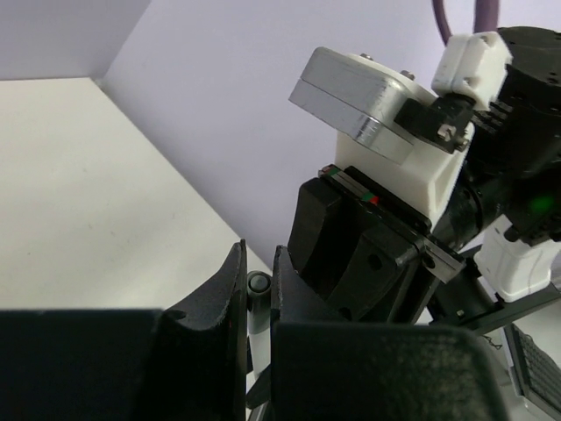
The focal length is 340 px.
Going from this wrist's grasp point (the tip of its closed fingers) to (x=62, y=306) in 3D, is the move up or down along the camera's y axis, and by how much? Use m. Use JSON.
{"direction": "down", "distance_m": 0.106}

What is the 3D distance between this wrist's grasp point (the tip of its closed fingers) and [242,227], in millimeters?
731

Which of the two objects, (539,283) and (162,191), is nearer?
(539,283)

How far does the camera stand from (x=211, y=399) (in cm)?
5.6

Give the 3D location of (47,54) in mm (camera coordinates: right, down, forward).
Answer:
(-427, -291, 625)

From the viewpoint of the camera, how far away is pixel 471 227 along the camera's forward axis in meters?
0.192

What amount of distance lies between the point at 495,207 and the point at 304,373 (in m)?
0.216

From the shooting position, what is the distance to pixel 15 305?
41.1 cm

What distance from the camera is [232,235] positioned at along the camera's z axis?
2.685 ft

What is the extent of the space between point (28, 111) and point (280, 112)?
466mm

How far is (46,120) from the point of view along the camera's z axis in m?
0.608

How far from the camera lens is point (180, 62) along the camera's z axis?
2.472 ft

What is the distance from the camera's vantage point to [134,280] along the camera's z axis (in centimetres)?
55.2

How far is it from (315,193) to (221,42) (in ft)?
2.198

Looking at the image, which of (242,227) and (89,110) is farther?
(242,227)

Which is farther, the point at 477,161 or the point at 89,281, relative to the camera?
the point at 89,281

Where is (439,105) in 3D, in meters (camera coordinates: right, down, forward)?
(0.050, -0.034, 0.107)

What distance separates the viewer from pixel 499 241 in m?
0.335

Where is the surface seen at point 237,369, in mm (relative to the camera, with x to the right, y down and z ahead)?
(-8, 28, 62)

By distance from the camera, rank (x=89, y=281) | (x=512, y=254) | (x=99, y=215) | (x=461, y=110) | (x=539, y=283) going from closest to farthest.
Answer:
(x=461, y=110), (x=512, y=254), (x=539, y=283), (x=89, y=281), (x=99, y=215)

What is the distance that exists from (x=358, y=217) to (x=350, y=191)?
1.3 centimetres

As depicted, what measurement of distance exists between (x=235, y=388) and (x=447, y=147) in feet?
0.315

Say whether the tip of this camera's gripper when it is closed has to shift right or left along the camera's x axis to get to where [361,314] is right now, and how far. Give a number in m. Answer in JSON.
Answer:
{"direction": "right", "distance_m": 0.043}

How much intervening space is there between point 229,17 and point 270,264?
0.718 meters

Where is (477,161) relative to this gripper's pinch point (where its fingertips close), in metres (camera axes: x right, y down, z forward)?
(0.111, -0.045, 0.032)

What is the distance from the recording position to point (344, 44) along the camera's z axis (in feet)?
2.180

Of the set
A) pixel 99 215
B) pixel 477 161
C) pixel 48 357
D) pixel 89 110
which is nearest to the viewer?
pixel 48 357
